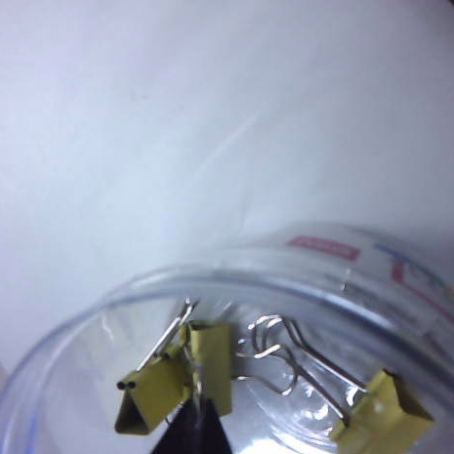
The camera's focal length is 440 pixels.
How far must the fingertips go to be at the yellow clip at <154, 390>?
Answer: 32 mm.
